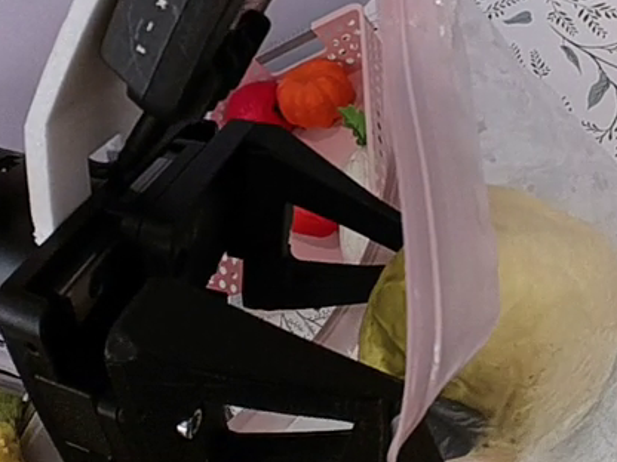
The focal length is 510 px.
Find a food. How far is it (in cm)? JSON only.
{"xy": [316, 88], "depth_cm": 51.8}
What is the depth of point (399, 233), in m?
0.155
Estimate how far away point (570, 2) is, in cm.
48.1
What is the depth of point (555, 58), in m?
0.458
